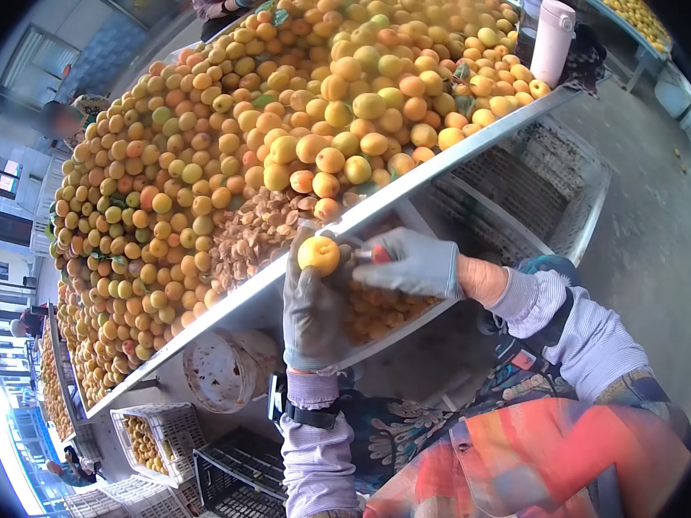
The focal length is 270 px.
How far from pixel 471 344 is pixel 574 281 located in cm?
48.9

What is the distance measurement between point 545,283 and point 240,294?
1.403 feet

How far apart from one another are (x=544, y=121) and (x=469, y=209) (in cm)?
35.1

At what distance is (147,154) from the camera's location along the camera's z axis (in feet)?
1.335

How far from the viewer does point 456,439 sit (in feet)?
0.789

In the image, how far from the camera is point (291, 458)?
270mm

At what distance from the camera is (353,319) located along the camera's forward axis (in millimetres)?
740

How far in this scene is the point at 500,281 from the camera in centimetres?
23.0

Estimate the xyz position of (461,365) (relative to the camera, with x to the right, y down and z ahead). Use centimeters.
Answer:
(34.5, 31.4, 68.9)

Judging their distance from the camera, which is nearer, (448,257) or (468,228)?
(448,257)

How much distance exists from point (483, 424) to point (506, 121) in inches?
16.77

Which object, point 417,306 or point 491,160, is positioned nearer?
point 417,306

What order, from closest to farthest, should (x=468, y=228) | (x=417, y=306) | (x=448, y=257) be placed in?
(x=448, y=257)
(x=417, y=306)
(x=468, y=228)

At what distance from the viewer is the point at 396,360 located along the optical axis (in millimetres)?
767

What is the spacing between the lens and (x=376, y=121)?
0.382m

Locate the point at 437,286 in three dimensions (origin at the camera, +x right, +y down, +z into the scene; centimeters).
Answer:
(8.8, 2.6, 24.3)

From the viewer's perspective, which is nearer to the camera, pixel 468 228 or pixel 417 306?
pixel 417 306

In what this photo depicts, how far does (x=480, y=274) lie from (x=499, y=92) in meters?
0.363

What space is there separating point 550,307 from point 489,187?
0.636 m

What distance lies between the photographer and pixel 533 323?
0.714 ft

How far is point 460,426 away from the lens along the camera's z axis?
0.265m

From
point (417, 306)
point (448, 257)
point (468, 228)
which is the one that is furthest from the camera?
point (468, 228)

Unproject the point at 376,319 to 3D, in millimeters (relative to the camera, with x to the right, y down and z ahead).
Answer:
(84, 164, 700)
